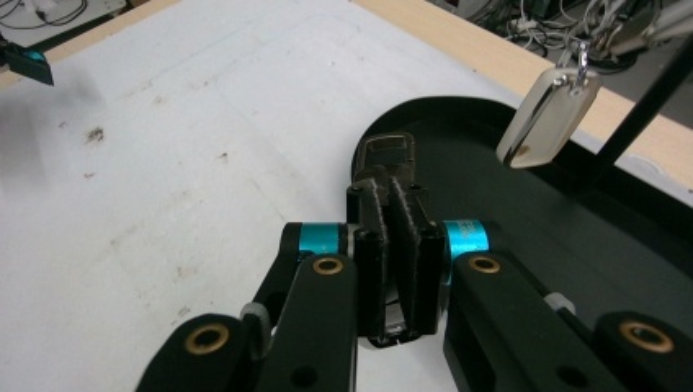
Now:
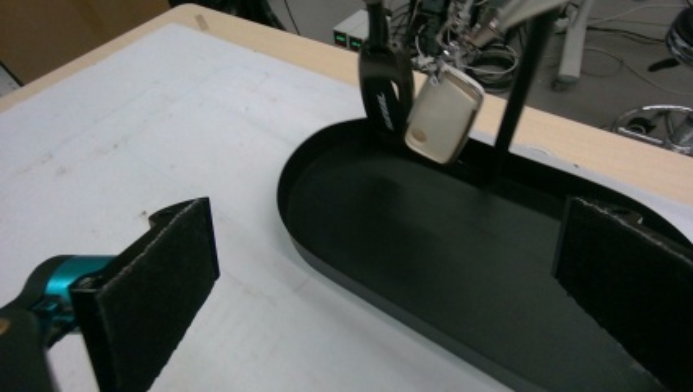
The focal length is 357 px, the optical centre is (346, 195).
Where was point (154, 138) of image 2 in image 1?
[241, 80]
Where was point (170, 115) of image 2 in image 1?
[259, 59]
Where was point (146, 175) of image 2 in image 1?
[230, 117]
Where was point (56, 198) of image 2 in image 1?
[151, 125]
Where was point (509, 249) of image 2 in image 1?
[584, 267]
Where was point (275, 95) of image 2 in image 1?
[364, 53]
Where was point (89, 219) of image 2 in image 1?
[177, 151]
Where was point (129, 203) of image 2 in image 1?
[213, 142]
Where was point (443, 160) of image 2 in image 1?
[535, 162]
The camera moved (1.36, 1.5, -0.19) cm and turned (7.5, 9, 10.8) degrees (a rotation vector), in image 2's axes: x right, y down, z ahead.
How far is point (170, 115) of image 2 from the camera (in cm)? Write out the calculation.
Match in image 1: (259, 59)
Lens distortion: small
Corrected for the turn = (259, 59) rotated by (-7.5, -9, -10.8) degrees = (181, 128)
Shift in y = 128 - 115 = 13 px
Pixels from centre = 128 - 195 = -67 px
Depth = (focal length * move down - pixels from centre * move ahead) / shift = (357 * 1.5 - (-67) * (-0.19)) / 13 = (535.5 - 12.73) / 13 = 522.77 / 13 = 40.2 cm
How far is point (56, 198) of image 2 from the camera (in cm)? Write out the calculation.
Match in image 1: (151, 125)
Lens distortion: small
Corrected for the turn = (151, 125) rotated by (-7.5, -9, -10.8) degrees = (67, 214)
Shift in y = 214 - 198 = 16 px
Pixels from centre = 214 - 195 = 19 px
Depth = (focal length * move down - pixels from centre * move ahead) / shift = (357 * 1.5 - 19 * (-0.19)) / 16 = (535.5 - (-3.61)) / 16 = 539.11 / 16 = 33.7 cm
